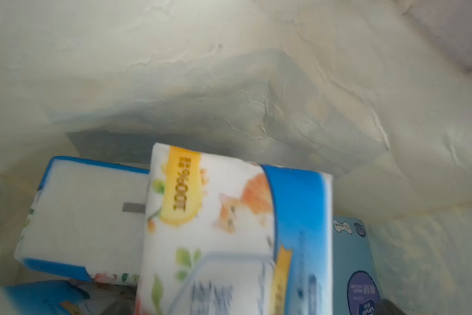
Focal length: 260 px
I need to know whether the blue-backed pack @ [356, 289] is less than 0.2 meters from the hand's fingertips. Yes
How long is a straight line from the fingertips to the cat-print pack @ [233, 309]? Answer in a sentence. The cat-print pack @ [233, 309] sits 0.011 meters from the gripper's fingertips.
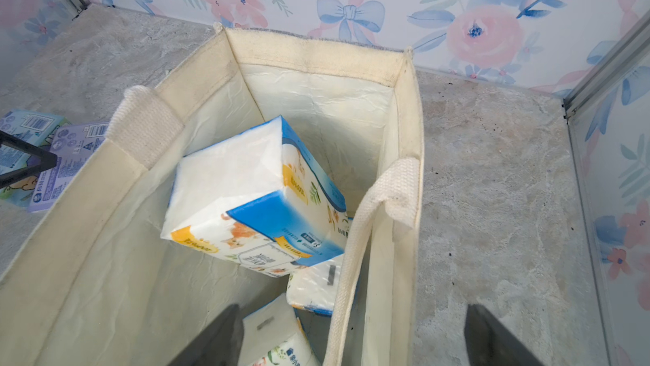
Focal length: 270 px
I need to know whether the bag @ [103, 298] is less than 0.4 meters from the hand's fingertips. Yes
